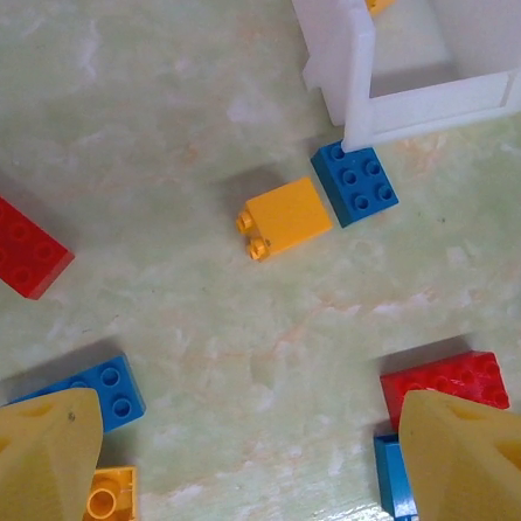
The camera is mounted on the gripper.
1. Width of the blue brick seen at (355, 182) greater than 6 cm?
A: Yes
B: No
B
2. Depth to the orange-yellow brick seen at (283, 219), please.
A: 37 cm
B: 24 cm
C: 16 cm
B
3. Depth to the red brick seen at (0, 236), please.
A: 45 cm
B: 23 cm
B
